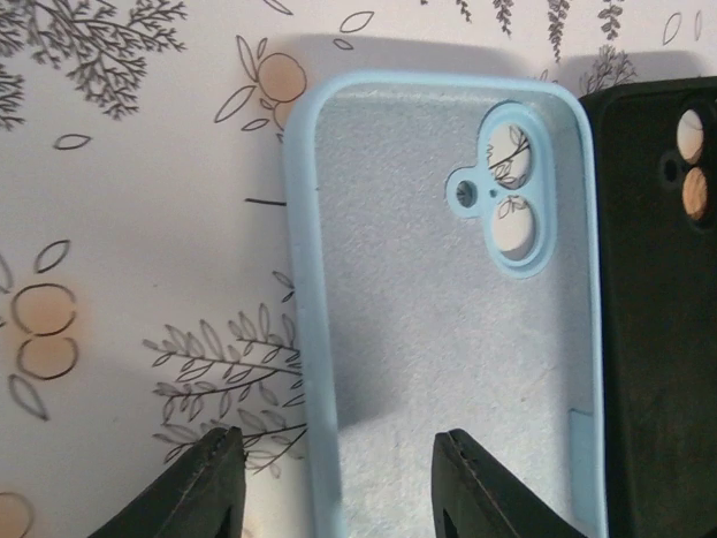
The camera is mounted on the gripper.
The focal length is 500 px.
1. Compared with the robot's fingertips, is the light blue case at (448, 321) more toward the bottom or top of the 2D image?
Top.
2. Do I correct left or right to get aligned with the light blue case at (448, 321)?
Right.
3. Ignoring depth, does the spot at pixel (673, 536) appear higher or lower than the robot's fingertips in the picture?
Lower.
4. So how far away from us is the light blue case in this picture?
11.9 centimeters.
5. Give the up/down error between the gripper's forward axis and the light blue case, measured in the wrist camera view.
Up: 1.1 centimeters.
